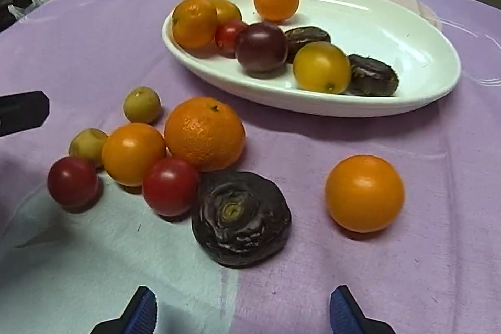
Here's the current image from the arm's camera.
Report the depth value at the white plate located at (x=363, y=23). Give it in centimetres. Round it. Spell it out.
twenty-eight centimetres
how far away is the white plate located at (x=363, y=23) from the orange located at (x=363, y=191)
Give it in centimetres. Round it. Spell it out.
twenty-five centimetres
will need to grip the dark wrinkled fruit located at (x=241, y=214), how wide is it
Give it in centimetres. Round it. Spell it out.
four centimetres
